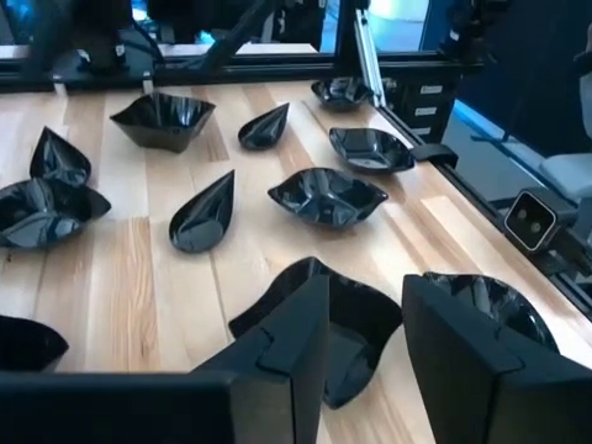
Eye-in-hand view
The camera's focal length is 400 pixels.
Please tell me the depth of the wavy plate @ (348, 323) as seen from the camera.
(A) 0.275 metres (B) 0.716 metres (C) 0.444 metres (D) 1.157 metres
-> (A)
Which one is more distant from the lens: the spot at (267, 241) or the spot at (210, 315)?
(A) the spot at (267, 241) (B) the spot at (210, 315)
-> (A)
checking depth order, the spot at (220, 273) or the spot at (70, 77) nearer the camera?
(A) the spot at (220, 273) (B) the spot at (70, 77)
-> (A)
